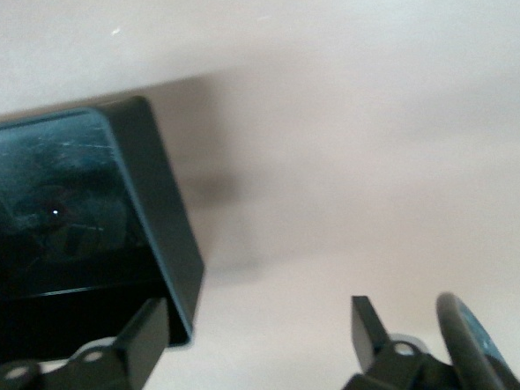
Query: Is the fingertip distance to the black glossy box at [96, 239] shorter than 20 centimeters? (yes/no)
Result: No
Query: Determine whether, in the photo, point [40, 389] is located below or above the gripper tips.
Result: Below
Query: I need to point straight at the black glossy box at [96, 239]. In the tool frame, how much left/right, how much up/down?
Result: 18.5 centimeters to the left, 2.7 centimeters down
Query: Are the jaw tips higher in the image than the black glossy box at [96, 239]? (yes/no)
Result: No
